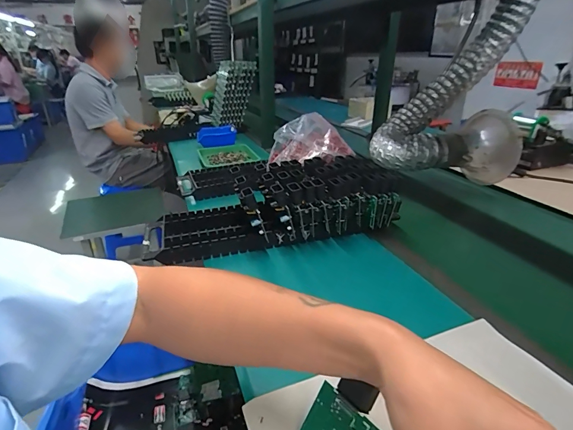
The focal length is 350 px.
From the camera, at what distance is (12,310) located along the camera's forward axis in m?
0.23

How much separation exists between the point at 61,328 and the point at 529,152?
112.5cm

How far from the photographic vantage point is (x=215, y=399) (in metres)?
0.92

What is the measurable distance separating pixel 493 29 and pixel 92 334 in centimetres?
101.0

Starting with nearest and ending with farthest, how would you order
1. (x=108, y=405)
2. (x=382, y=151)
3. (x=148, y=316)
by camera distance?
(x=148, y=316) → (x=382, y=151) → (x=108, y=405)

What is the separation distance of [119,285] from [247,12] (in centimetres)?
139.9

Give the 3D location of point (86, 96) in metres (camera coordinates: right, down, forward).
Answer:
(-0.940, -0.554, 1.608)

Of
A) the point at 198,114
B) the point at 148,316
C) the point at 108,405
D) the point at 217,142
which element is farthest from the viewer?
the point at 198,114

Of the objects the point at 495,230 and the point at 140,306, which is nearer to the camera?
the point at 140,306

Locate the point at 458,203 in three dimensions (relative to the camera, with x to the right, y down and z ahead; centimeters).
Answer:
(38.7, -2.6, 81.2)

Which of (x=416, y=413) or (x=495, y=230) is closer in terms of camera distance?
(x=416, y=413)

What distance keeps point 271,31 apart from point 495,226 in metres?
0.81

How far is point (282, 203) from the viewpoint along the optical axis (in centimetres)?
58.8

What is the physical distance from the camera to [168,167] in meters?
1.82

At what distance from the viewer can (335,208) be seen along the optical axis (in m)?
0.59

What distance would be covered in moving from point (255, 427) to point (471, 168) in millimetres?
758

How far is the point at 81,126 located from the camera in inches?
67.52

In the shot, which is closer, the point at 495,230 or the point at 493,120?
the point at 495,230

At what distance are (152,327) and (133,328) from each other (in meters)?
0.02

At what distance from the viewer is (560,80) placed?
2169 mm

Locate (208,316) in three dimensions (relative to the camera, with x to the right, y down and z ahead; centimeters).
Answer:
(-6.7, 8.7, 29.8)

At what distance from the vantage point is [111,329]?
0.953 ft

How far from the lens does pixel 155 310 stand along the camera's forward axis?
31.1 centimetres
